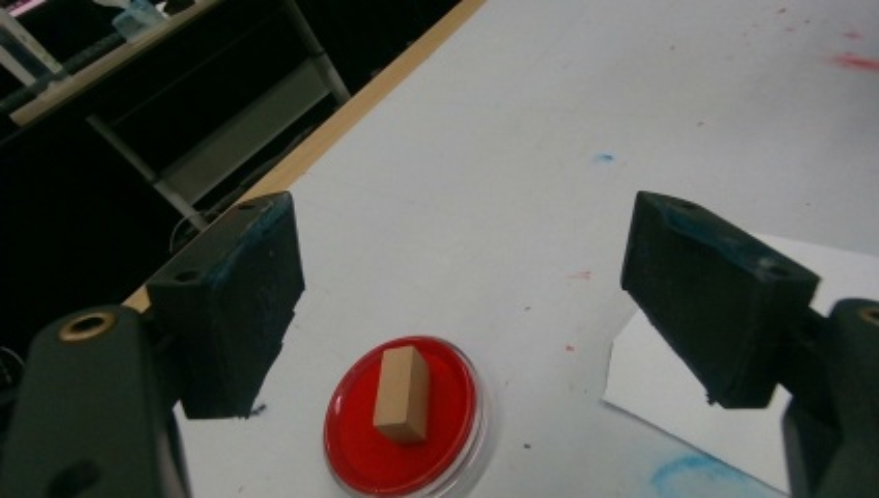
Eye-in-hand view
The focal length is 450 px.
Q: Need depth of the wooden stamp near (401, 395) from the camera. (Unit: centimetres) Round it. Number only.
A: 18
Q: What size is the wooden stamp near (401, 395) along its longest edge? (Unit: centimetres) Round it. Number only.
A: 4
